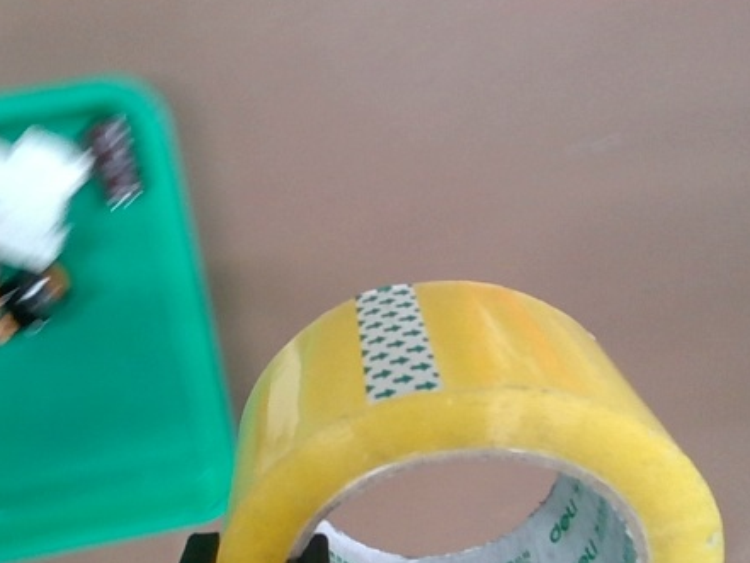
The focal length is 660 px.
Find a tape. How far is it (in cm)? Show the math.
Location: (424, 373)
Opposite edges: (233, 484), (710, 499)
Apparent size = sqrt((710 - 233)^2 + (499 - 484)^2) = 477 px
Physical size: about 9.6 cm
Depth = focal length * physical size / apparent size = 660 * 9.6 / 477 = 13.3 cm
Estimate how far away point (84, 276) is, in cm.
46.8
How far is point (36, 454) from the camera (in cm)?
50.9
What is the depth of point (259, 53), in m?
0.437
